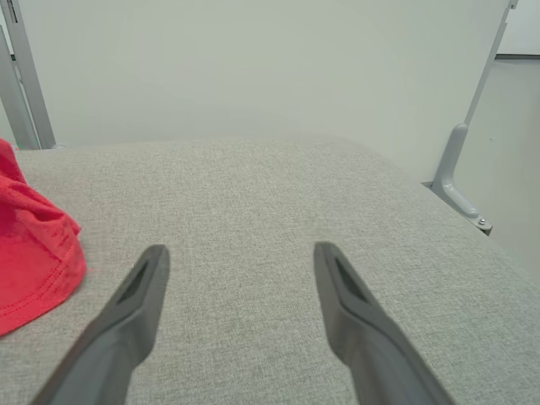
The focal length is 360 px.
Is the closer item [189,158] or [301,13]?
[189,158]

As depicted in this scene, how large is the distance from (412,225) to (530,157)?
58.79 inches

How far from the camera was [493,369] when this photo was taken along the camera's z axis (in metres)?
0.222

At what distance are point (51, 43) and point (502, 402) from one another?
0.781 meters

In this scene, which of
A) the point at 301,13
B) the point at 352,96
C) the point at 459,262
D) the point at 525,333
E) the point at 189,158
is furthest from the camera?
the point at 352,96

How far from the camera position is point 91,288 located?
224 millimetres

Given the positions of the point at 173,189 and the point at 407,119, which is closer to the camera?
the point at 173,189

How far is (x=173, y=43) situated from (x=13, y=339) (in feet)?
2.060

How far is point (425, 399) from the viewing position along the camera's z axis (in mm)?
62

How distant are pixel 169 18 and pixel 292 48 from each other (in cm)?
24.6

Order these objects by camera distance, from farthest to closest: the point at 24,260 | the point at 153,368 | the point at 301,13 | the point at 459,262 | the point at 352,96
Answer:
the point at 352,96 → the point at 301,13 → the point at 459,262 → the point at 24,260 → the point at 153,368

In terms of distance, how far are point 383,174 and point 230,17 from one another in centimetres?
45.7

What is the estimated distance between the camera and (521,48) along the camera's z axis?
333.2 centimetres

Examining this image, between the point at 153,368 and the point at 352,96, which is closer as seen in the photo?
the point at 153,368

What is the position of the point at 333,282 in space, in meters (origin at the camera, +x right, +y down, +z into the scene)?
(0.015, 0.020, 0.090)

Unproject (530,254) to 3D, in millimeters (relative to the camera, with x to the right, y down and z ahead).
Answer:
(648, 131, 966)

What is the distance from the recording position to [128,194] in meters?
0.326

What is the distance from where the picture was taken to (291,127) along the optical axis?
0.843m

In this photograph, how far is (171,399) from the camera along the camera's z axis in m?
0.177

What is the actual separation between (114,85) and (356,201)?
55.8 cm

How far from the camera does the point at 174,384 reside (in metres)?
0.182

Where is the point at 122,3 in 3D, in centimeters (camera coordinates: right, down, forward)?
(-26.0, -35.1, 63.0)

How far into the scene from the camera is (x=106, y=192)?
0.324 m
